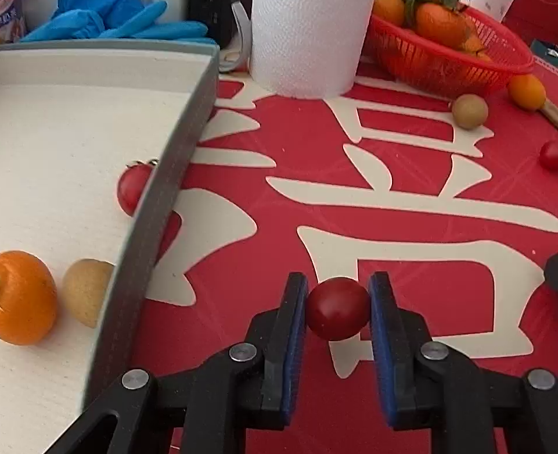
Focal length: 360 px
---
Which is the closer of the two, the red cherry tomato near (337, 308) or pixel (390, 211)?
red cherry tomato near (337, 308)
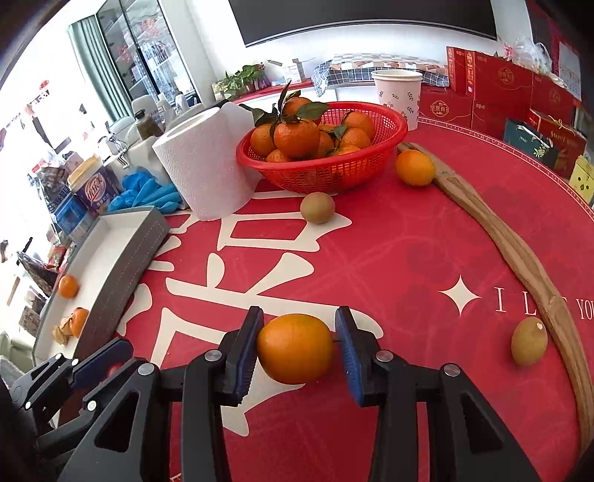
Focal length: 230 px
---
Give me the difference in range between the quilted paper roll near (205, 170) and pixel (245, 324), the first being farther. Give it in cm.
8.5
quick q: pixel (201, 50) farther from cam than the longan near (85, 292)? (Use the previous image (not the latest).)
yes
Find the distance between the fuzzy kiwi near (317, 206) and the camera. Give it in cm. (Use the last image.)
16.8
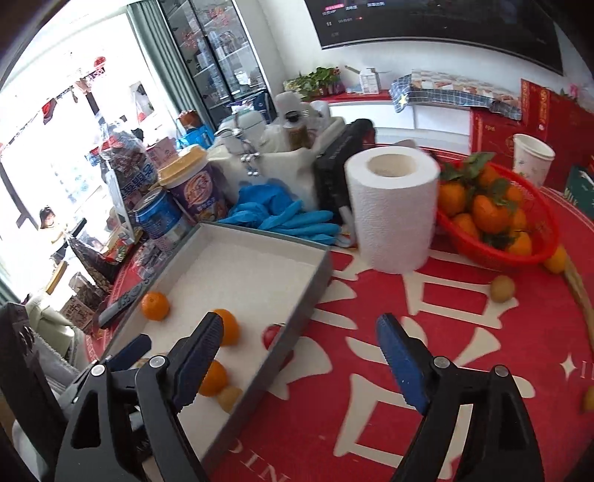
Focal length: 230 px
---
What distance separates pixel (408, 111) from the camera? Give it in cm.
112.5
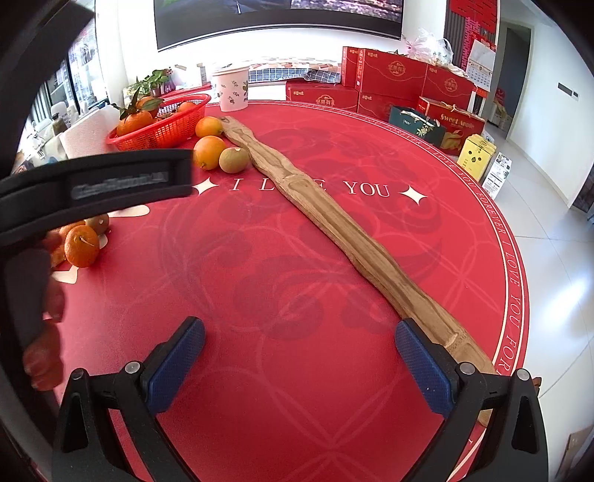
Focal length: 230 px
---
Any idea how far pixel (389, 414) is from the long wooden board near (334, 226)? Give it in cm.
11.6
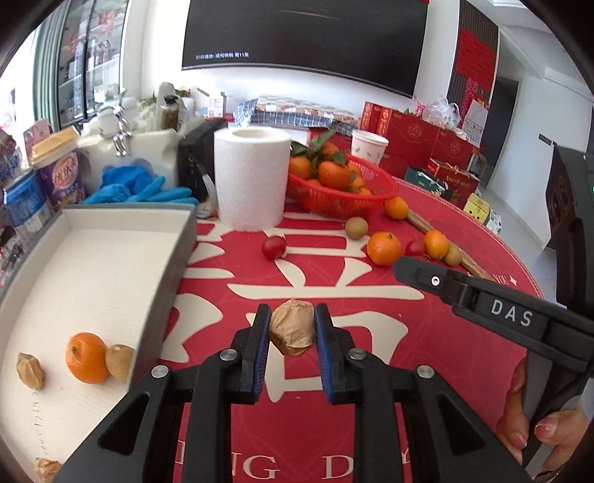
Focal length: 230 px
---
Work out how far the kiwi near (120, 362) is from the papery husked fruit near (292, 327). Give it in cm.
10.9
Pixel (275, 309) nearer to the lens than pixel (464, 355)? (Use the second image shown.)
no
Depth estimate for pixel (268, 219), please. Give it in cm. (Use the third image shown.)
26.8
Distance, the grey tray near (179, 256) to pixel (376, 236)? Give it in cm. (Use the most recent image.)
18.5
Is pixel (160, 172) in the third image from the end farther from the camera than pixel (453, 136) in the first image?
yes
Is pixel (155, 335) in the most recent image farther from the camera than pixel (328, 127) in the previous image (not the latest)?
no
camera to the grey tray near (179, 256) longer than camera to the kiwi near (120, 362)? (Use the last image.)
yes
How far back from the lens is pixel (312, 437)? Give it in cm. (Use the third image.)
13.2
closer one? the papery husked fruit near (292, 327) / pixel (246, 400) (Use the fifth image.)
pixel (246, 400)
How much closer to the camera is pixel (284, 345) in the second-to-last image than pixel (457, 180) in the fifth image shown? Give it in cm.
110.3
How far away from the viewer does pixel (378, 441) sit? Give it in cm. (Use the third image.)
11.6
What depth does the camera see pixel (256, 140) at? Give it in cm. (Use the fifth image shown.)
18.4
